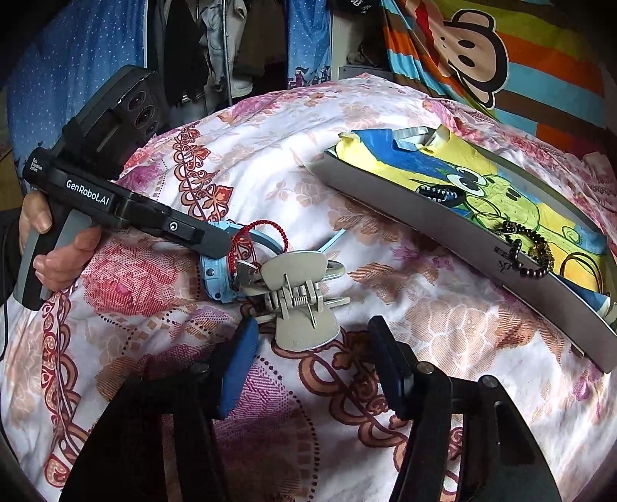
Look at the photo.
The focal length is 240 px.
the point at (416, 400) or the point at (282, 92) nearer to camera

The nearer one is the point at (416, 400).

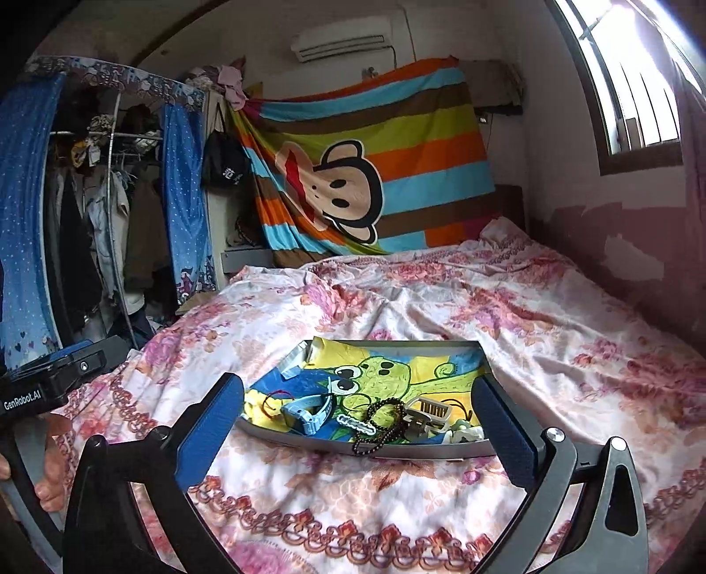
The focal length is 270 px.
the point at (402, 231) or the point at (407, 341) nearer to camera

The nearer one is the point at (407, 341).

